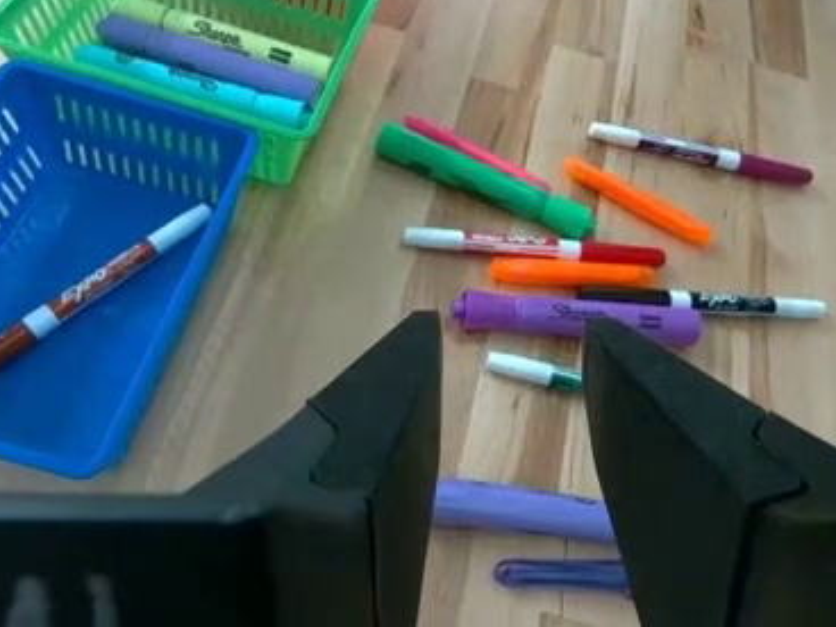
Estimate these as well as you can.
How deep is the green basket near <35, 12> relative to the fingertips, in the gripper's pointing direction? For the fingertips to be even with the green basket near <35, 12>, the arm must advance 25.7cm.
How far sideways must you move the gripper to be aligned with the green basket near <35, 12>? In the left-right direction, the green basket near <35, 12> is displaced from the claw by 20.9cm to the left.
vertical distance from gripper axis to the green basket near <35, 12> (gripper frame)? Aligning the fingers with the green basket near <35, 12>, as seen in the wrist camera, takes a vertical move of 3.2cm up.
